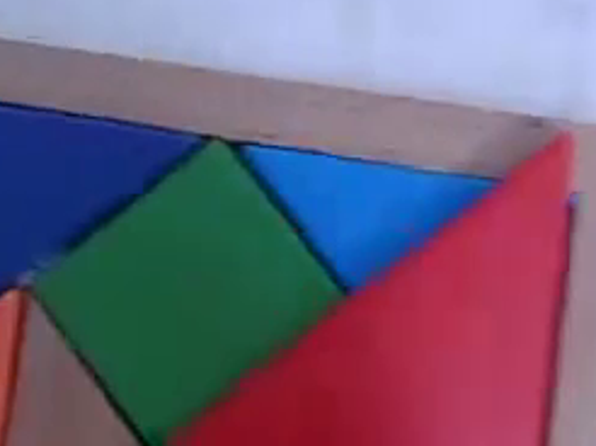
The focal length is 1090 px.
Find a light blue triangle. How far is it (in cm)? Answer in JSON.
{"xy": [362, 214], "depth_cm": 15.3}
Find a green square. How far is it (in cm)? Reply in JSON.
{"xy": [195, 282], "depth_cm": 15.3}
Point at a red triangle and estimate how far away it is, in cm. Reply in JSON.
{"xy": [415, 396], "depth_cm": 15.0}
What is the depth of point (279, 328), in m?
0.15
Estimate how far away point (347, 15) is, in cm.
16.2
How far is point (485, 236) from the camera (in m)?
0.15
